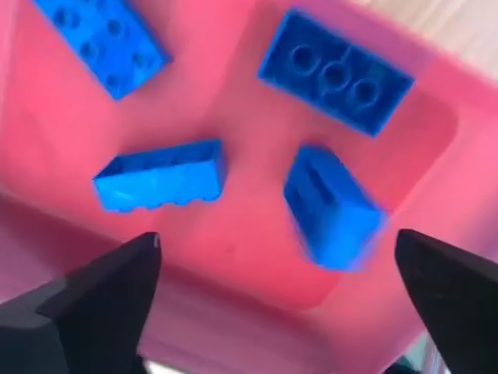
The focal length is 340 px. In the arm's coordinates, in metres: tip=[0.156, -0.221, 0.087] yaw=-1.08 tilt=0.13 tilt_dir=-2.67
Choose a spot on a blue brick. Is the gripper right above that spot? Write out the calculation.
Blue brick: pixel (147, 179)
Spot straight below the gripper: (263, 140)
Gap right in the image: about -0.062 m
Gap up in the image: about -0.012 m
Image right, in the arm's axes = (cos(yaw), sin(yaw)) = (cos(-1.08), sin(-1.08)) = (0.471, -0.882)
Image up, in the arm's axes = (-sin(yaw), cos(yaw)) = (0.882, 0.471)
Move = gap right * image right + gap up * image up = -0.062 * (0.471, -0.882) + (-0.012) * (0.882, 0.471) = (-0.040, 0.049) m
Goal = tip + move = (0.156, -0.221) + (-0.040, 0.049) = (0.116, -0.172) m
Distance to move = sqrt((-0.040)^2 + 0.049^2) = 0.063 m
Lined up (within 0.02 m)? 0.063 >= 0.02, so no
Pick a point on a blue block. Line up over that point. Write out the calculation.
Blue block: pixel (358, 75)
Spot straight below the gripper: (263, 140)
Gap right in the image: about 0.042 m
Gap up in the image: about 0.041 m
Image right, in the arm's axes = (cos(yaw), sin(yaw)) = (cos(-1.08), sin(-1.08)) = (0.471, -0.882)
Image up, in the arm's axes = (-sin(yaw), cos(yaw)) = (0.882, 0.471)
Move = gap right * image right + gap up * image up = 0.042 * (0.471, -0.882) + 0.041 * (0.882, 0.471) = (0.056, -0.018) m
Goal = tip + move = (0.156, -0.221) + (0.056, -0.018) = (0.212, -0.239) m
Distance to move = sqrt(0.056^2 + (-0.018)^2) = 0.059 m
Lined up to begin with (within 0.02 m)? 0.059 >= 0.02, so no
